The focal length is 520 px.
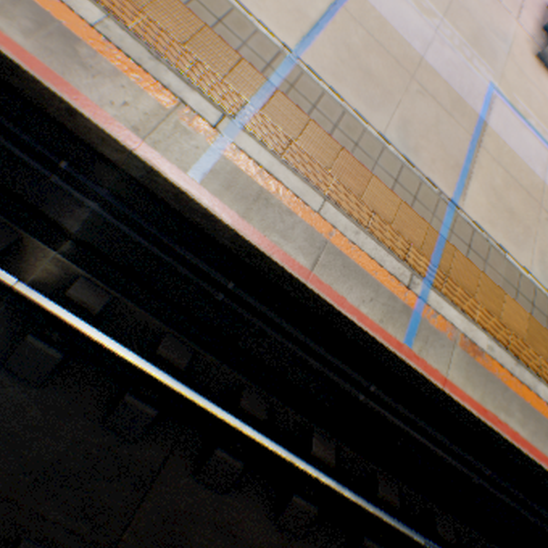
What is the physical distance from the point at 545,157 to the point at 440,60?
2674mm

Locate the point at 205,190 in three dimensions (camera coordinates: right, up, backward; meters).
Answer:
(-0.61, 0.80, -4.98)

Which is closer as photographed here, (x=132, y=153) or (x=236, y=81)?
(x=132, y=153)

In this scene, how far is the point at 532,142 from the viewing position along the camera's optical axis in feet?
28.0

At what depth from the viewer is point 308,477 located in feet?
18.6

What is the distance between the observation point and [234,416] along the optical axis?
5300 millimetres

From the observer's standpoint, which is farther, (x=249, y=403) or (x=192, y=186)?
(x=249, y=403)

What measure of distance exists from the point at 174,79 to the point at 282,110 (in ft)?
4.00

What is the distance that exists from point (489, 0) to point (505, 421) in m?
8.32

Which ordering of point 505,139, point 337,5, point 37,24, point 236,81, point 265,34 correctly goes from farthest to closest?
point 505,139 → point 337,5 → point 265,34 → point 236,81 → point 37,24

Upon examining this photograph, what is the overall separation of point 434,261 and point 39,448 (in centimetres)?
450

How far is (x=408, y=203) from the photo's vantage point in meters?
6.34

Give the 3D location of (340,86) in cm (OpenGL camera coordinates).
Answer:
(88, 240, -641)

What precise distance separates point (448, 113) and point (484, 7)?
145 inches

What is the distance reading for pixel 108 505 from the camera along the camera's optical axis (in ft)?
16.1

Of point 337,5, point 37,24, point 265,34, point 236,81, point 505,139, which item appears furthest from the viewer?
point 505,139

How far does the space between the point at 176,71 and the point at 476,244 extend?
14.2 ft

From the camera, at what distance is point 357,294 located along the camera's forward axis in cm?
545

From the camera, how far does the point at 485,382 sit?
5.95 meters

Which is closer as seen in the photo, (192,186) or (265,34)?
(192,186)

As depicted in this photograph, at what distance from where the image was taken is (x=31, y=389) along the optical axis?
16.2 feet

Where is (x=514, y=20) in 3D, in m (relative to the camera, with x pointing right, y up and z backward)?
(5.06, 5.34, -9.95)

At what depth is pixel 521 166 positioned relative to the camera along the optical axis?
803 centimetres
